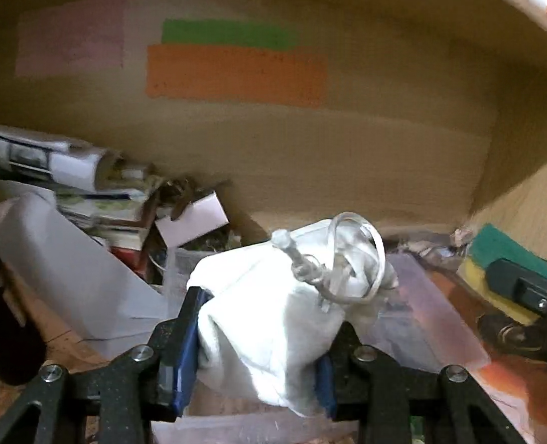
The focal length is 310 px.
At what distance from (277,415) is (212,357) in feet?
0.299

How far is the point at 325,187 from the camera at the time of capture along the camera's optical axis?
0.408 metres

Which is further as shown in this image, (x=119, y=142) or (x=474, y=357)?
(x=119, y=142)

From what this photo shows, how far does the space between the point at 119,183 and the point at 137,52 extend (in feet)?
0.490

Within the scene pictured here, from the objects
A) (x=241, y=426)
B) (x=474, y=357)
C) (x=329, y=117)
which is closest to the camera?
(x=241, y=426)

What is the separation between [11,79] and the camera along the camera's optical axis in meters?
0.243

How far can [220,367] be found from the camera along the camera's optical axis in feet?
0.299

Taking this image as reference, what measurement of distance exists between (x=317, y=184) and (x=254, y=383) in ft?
1.101

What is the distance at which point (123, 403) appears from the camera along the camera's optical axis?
5.6 cm

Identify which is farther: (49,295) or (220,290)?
(49,295)

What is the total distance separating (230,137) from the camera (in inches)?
13.84

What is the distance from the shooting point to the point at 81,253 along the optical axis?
0.764 feet

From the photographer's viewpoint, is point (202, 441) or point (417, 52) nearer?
point (202, 441)

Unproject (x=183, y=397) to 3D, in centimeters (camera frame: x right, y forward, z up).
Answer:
(-2.3, 6.9, -4.6)

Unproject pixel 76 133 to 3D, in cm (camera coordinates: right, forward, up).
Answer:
(-23.6, 30.5, 10.7)

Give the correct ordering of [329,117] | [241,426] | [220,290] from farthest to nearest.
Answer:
[329,117] → [241,426] → [220,290]

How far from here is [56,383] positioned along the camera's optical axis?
5.7cm

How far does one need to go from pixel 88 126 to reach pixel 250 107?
0.196 m

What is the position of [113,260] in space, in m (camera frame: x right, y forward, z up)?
(-0.149, 0.260, -0.037)

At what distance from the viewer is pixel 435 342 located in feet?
0.849

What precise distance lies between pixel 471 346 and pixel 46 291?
370mm

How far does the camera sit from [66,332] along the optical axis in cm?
19.1

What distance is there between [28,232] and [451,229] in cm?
60.0
